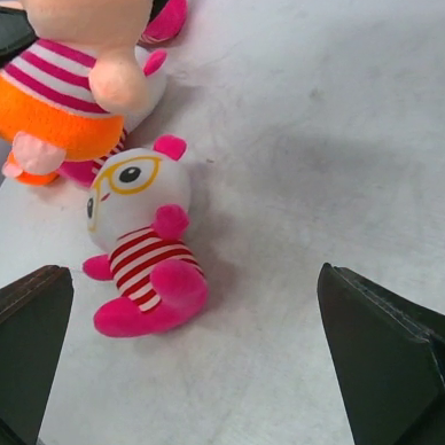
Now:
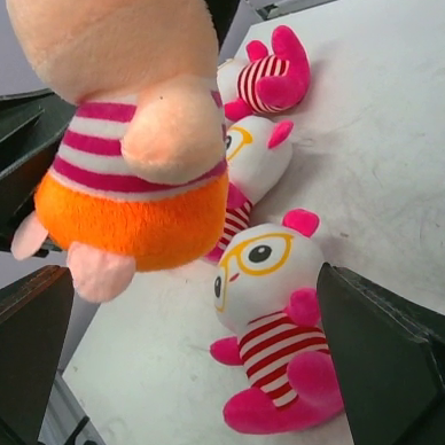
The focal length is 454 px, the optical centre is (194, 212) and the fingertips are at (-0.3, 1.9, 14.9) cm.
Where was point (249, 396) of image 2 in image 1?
[117, 304]
